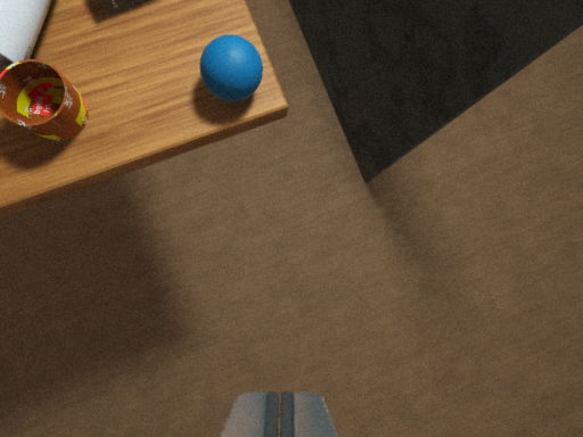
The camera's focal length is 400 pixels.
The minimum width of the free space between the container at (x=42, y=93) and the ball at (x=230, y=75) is 3.9 in.
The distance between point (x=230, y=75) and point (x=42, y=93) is 6.6 in.
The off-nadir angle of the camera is 8 degrees.
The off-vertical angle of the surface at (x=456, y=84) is 0 degrees.
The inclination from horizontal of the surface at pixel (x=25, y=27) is 85 degrees.
